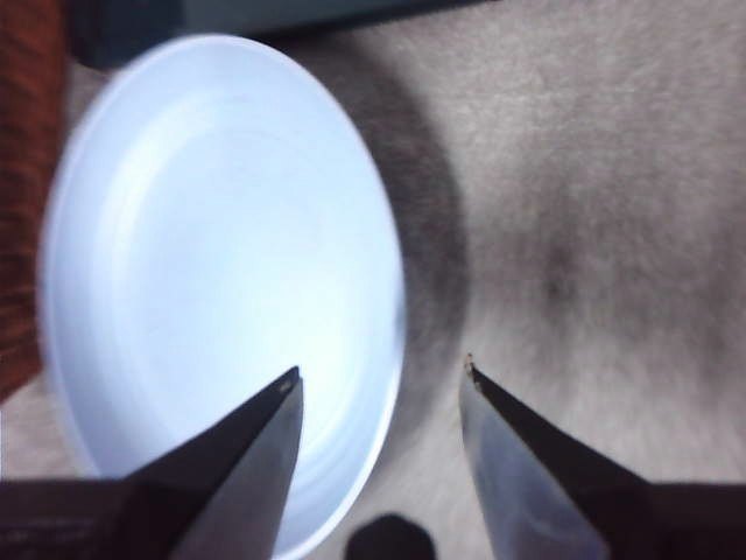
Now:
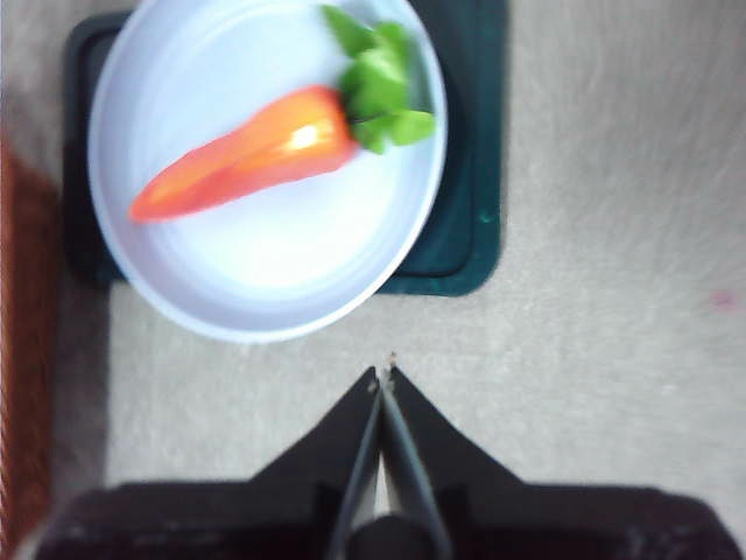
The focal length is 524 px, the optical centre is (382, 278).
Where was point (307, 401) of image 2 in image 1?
[311, 200]
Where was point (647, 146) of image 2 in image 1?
out of view
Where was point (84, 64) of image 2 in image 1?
out of view
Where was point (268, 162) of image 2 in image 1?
out of view
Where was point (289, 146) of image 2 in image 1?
out of view
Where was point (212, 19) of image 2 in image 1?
out of view
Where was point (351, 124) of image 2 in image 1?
out of view
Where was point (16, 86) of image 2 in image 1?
out of view
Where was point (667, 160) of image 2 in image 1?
out of view
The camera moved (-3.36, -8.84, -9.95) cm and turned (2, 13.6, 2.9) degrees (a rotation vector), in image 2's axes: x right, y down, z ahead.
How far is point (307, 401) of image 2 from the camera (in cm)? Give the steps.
Match in image 1: (311, 200)
Lens distortion: small
Without the rotation = (311, 200) rotated by (-2, -13.6, -2.9) degrees = (174, 221)
Shift in y = 221 - 401 = -180 px
Pixels from centre = 221 - 278 = -57 px
Depth = (focal length · move down - pixels from centre · move ahead) / shift = (524 · (-8.84) - (-57) · (-9.95)) / (-180) = (-4632.16 - 567.15) / (-180) = -5199.31 / (-180) = 28.9 cm
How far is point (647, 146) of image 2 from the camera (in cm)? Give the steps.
Match in image 1: out of view, so can't triangulate
Depth by eye ≈ 23.5 cm
